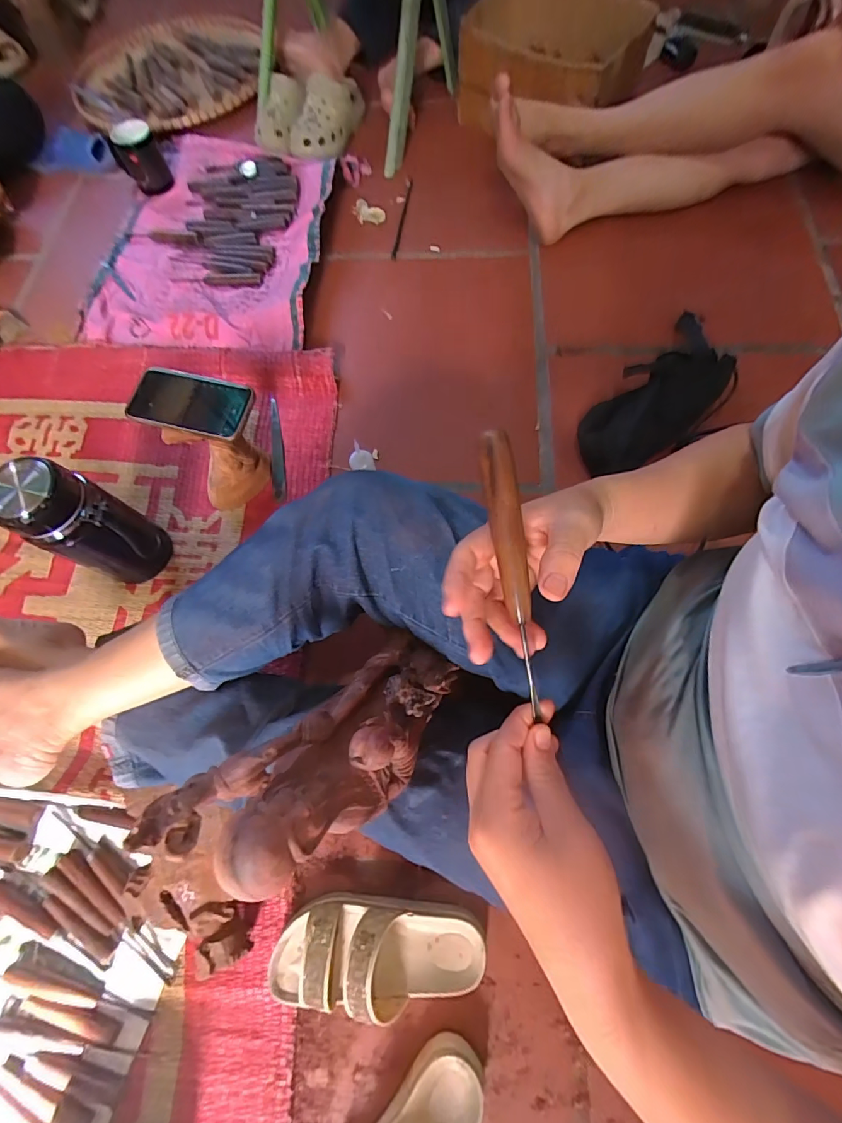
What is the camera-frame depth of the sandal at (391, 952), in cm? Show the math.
Opposite edges: (273, 948), (484, 974)
True size across the line of sight ≈ 22.5 cm
Size in pixels = √((484 − 273)² + (974 − 948)²) = 213 px
Focal length ≈ 440 px
Distance = focal length × true size ÷ size in pixels = 440 × 22.5 ÷ 213 = 46.5 cm
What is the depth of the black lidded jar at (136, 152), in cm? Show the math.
Opposite edges: (121, 121), (158, 194)
True size across the line of sight ≈ 17.2 cm
Size in pixels = √((158 − 121)² + (194 − 121)²) = 82 px
Distance = focal length × true size ÷ size in pixels = 440 × 17.2 ÷ 82 = 92.3 cm
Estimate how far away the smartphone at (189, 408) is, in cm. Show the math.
Opposite edges: (135, 389), (249, 416)
True size across the line of sight ≈ 14.4 cm
Size in pixels = √((249 − 135)² + (416 − 389)²) = 117 px
Distance = focal length × true size ÷ size in pixels = 440 × 14.4 ÷ 117 = 54.2 cm
